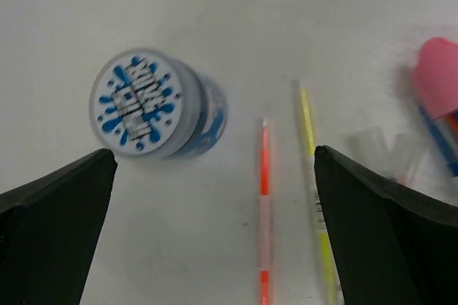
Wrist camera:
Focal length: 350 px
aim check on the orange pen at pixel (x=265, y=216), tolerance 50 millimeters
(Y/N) N.
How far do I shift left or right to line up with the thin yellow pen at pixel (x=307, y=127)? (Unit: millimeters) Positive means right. 59
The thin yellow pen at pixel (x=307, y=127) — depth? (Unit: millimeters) 228
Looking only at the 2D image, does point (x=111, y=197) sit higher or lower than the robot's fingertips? Lower.
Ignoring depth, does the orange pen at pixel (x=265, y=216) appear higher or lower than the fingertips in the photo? Lower.
